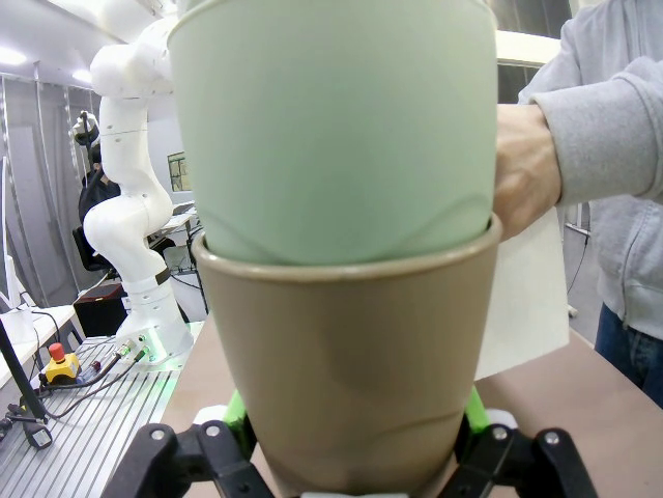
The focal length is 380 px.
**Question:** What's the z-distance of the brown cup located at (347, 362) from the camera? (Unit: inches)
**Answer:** Around 2.6 in

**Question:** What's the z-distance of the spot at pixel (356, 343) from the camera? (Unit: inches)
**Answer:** Around 2.5 in

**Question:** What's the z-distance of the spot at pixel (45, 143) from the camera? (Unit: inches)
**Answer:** Around 122.5 in

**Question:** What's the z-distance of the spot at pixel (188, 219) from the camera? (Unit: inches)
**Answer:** Around 98.7 in

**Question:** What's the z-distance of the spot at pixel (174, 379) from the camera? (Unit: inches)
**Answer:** Around 29.6 in

